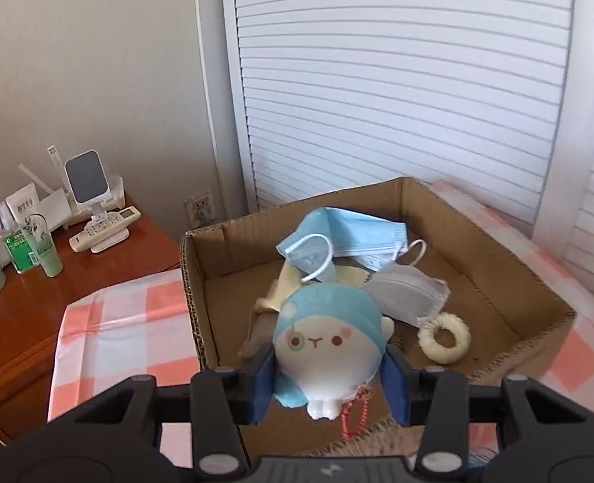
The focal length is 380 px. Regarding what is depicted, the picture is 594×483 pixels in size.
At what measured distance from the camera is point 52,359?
0.432m

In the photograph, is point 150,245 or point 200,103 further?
point 200,103

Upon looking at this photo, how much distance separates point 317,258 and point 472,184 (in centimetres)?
31.2

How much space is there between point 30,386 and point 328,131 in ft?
2.210

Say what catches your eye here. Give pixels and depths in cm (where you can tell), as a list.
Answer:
- wooden side table (30, 323): 44.8 cm
- cardboard box (528, 333)
- grey mask (406, 297): 29.0 cm
- blue cap (336, 300): 13.4 cm

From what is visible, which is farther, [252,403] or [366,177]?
[366,177]

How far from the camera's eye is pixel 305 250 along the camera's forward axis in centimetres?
32.4

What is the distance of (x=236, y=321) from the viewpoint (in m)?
0.335

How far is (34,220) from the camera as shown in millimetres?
487

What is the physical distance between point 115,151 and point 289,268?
675mm

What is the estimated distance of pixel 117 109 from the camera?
76.0 cm

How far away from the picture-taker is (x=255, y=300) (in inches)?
14.05

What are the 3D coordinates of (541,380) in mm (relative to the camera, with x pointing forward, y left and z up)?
(253, -203, -115)

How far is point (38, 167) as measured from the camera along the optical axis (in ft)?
2.249

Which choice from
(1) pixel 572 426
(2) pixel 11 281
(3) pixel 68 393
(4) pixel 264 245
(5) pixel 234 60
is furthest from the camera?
(5) pixel 234 60

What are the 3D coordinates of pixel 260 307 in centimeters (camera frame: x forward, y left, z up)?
(31.6, 3.2, -5.5)

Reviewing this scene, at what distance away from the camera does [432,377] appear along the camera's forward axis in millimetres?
97

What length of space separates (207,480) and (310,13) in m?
0.711
